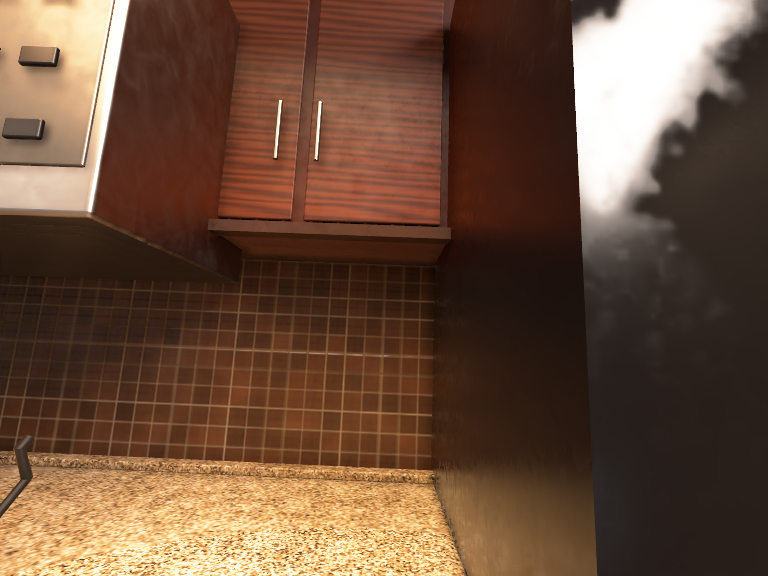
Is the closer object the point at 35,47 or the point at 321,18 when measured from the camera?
the point at 35,47

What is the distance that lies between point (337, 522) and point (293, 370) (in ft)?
1.690

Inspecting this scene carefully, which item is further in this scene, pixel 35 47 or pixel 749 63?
pixel 35 47

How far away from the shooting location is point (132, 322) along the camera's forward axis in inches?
49.44

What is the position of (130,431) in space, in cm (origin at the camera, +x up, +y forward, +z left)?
(-45.2, 119.9, 79.9)

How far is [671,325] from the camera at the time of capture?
289 millimetres

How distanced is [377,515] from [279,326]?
0.643 m

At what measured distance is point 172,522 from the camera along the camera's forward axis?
779 millimetres

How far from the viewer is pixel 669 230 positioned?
301 millimetres

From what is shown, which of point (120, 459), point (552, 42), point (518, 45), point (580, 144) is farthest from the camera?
point (120, 459)

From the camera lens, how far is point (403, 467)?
1.176 metres

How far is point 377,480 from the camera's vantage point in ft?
3.501

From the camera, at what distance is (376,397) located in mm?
1211

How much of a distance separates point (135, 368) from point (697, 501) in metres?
1.410

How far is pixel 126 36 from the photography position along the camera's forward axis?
65.6 centimetres

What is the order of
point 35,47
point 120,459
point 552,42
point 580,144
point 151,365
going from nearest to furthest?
point 580,144
point 552,42
point 35,47
point 120,459
point 151,365

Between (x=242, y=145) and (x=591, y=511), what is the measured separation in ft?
3.627

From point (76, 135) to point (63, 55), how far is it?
15.0 cm

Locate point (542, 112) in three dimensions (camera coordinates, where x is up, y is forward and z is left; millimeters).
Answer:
(181, 392, -163)

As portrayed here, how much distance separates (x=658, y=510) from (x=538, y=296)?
0.191m

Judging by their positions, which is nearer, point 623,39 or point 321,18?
point 623,39

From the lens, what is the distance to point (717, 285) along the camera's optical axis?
294mm

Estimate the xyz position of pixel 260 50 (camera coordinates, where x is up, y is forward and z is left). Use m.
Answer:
(0.691, 1.108, 0.359)
